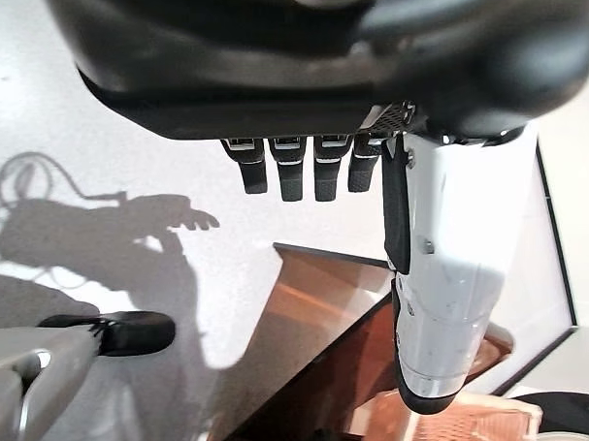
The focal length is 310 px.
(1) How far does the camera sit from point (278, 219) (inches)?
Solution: The camera is 25.1 inches from point (278, 219).
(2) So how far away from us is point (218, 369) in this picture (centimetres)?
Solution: Roughly 54.1 centimetres from the viewpoint.
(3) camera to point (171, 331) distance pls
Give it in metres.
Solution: It's 0.494 metres away.
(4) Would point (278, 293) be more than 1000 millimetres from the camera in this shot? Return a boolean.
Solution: False
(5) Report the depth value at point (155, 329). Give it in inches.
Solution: Close to 18.6 inches.
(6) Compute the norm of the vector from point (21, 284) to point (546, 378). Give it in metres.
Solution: ~1.398 metres
